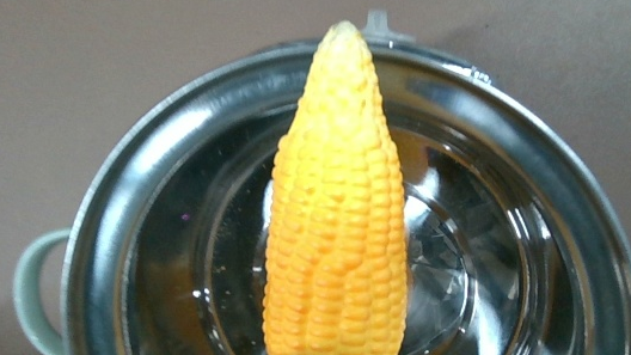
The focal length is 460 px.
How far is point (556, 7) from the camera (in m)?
0.27
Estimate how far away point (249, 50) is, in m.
0.30
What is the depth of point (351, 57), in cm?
12.3
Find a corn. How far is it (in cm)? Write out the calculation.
Position in the image: (335, 251)
Opposite edges: (267, 262), (405, 268)
Apparent size = √((405 - 267)² + (268 - 262)²) = 138 px
True size ≈ 4.0 cm
Depth = focal length · true size / apparent size = 460 · 4.0 / 138 = 13.3 cm
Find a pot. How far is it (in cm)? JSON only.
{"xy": [524, 343], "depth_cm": 22.6}
